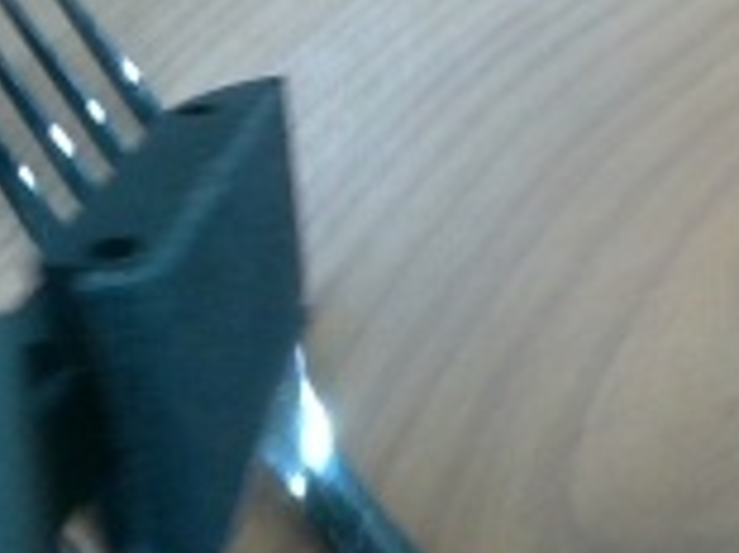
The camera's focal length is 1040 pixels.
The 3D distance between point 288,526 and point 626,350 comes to 0.052 metres.
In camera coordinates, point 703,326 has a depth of 0.146 metres.
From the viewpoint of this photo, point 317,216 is 0.146 metres away.
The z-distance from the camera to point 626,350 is 0.145 metres.
